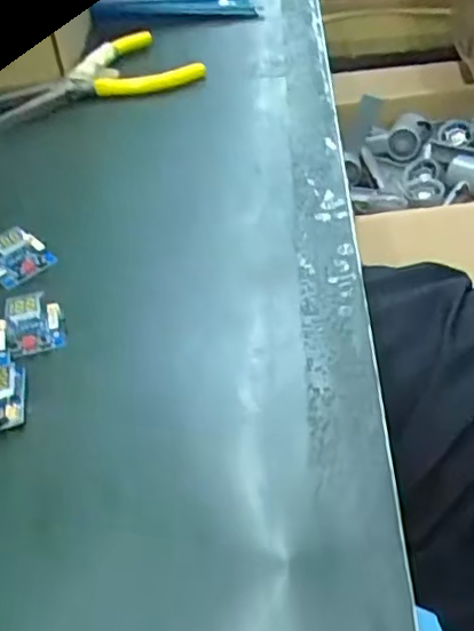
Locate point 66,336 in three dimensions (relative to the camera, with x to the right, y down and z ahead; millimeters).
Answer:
(-74, 9, 293)

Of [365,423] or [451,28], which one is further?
[451,28]

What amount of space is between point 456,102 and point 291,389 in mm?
1081

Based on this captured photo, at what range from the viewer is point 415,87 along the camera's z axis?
1.496 m

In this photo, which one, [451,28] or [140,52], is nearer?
[140,52]

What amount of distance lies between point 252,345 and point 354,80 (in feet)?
4.244

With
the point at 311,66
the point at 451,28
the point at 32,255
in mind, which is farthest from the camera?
the point at 451,28

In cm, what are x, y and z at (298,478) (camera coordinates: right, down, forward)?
(2.1, 5.5, 22.8)

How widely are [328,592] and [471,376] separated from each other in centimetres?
15.5

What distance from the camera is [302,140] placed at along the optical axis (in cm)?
40.1

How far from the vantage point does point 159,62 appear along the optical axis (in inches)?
22.22

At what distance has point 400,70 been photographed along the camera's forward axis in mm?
1450

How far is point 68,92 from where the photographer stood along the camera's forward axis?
479 mm

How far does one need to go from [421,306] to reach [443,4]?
1.519 meters

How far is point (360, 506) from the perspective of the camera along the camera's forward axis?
0.215m

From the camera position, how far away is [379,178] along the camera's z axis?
1077 millimetres

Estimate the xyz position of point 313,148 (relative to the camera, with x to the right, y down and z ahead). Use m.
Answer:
(0.045, -0.100, 0.396)

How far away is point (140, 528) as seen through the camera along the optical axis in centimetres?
22.3

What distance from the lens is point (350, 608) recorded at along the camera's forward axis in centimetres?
19.4

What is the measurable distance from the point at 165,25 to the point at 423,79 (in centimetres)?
107.0

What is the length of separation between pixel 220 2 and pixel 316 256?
0.373 metres

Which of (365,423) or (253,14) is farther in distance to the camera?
(253,14)

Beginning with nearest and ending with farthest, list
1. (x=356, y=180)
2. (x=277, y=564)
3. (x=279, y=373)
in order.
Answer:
(x=277, y=564), (x=279, y=373), (x=356, y=180)
